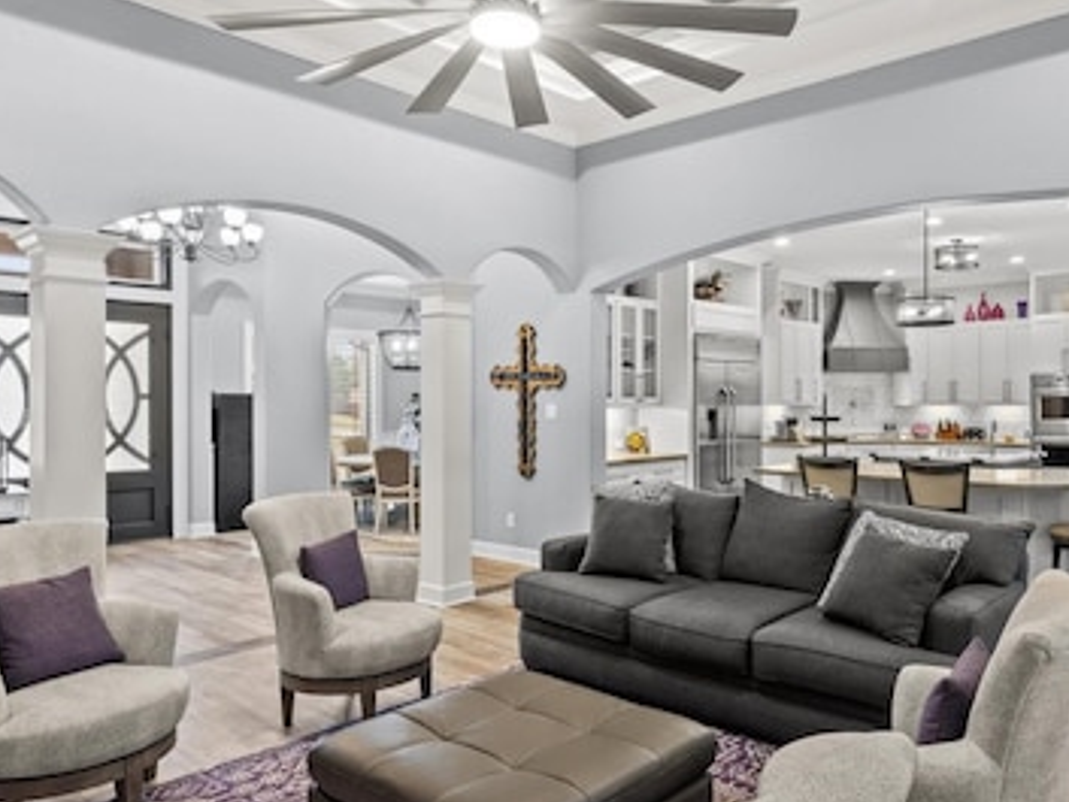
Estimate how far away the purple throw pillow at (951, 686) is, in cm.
216.6
